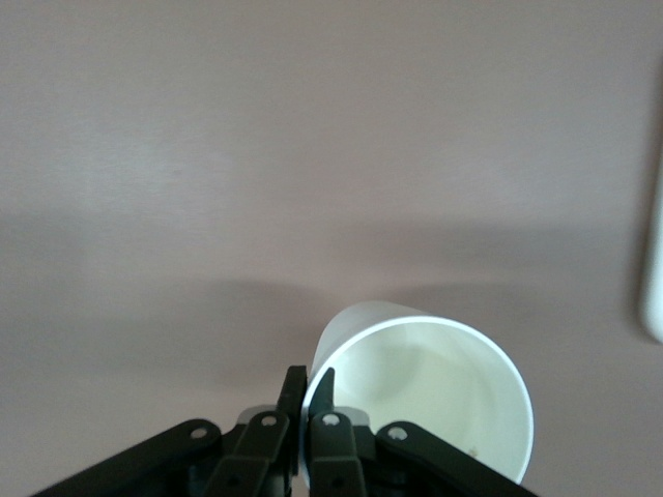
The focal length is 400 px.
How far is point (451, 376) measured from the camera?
0.183 m

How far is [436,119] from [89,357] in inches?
11.28

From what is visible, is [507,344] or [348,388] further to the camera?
[507,344]

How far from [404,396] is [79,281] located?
0.734 ft

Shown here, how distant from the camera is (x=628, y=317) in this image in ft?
0.954

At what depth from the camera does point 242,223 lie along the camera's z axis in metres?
0.269

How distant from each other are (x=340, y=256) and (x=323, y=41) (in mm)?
140

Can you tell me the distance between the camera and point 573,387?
295 mm

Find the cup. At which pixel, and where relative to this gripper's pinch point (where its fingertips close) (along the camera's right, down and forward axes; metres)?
(430, 388), offset (0.056, 0.003, 0.028)

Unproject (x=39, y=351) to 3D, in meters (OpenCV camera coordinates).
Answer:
(-0.201, 0.067, 0.272)

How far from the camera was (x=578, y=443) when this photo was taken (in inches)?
11.82

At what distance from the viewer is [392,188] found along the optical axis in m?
0.272

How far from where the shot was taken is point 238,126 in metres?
0.262

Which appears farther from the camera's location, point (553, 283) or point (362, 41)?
point (553, 283)

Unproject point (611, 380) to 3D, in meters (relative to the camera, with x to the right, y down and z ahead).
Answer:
(0.206, 0.095, 0.296)

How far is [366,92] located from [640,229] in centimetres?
21.7

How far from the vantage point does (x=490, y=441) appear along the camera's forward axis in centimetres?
15.2
